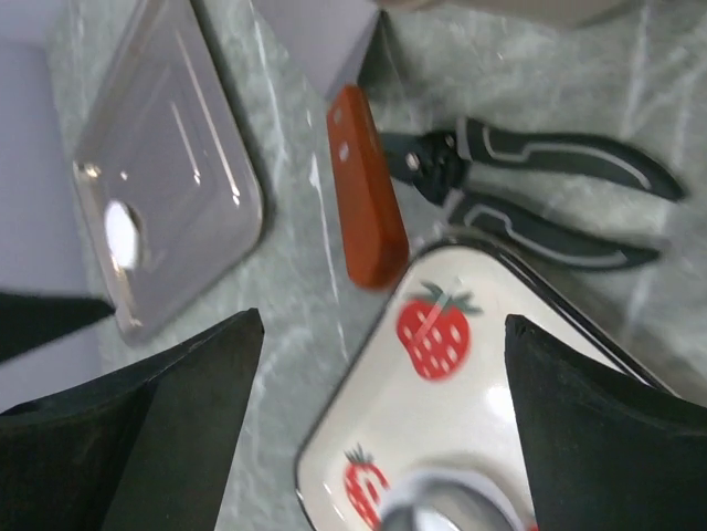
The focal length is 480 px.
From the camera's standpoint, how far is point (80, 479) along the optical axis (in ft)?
0.230

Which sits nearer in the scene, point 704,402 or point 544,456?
point 544,456

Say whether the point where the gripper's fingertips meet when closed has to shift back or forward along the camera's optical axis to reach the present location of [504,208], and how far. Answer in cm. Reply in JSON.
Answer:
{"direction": "forward", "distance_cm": 7.5}

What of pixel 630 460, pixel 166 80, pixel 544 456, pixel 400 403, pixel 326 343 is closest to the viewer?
pixel 630 460

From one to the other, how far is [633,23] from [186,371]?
204mm

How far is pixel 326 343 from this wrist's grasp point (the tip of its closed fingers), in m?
0.201

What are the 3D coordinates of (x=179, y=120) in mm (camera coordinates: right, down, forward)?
(-155, -131, 446)

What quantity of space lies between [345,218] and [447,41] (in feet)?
0.384

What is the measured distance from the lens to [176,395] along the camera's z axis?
3.82 inches

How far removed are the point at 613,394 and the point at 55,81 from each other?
780mm

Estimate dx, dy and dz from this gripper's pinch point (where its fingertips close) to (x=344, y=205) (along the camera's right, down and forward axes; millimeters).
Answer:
(-12, -43, 52)

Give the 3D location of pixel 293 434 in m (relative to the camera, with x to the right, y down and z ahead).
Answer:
(-0.047, 0.135, 0.389)

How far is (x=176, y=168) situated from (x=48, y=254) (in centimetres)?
34.8

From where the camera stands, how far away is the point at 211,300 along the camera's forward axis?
453 mm

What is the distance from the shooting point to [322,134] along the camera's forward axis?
0.318 m

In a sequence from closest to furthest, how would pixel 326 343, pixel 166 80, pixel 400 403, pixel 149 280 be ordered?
pixel 400 403, pixel 326 343, pixel 166 80, pixel 149 280

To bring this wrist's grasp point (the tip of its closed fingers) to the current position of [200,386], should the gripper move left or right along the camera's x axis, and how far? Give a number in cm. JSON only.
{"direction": "left", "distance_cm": 4.2}

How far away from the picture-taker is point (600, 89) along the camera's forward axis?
19.2 cm

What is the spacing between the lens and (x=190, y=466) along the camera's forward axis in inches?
4.11

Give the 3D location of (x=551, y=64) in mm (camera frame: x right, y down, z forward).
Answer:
(89, -90, 206)

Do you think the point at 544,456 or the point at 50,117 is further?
the point at 50,117

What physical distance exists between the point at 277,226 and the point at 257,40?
0.134 m

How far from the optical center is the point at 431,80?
252 mm

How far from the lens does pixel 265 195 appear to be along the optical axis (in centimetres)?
37.2

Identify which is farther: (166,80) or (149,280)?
(149,280)

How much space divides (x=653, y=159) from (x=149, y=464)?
198 mm

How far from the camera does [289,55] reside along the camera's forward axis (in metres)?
0.330
